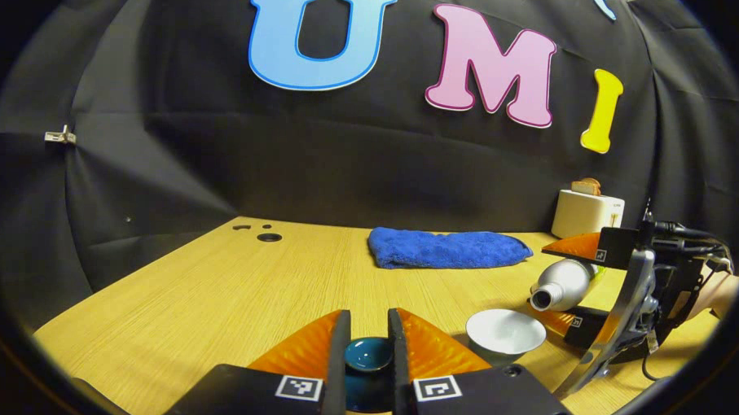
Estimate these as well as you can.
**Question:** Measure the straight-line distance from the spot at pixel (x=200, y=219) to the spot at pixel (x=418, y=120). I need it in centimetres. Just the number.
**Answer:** 60.7

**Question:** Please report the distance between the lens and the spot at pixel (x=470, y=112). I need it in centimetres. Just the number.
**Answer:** 53.1

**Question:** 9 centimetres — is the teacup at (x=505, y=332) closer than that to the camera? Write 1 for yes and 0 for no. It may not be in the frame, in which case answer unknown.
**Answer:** 0

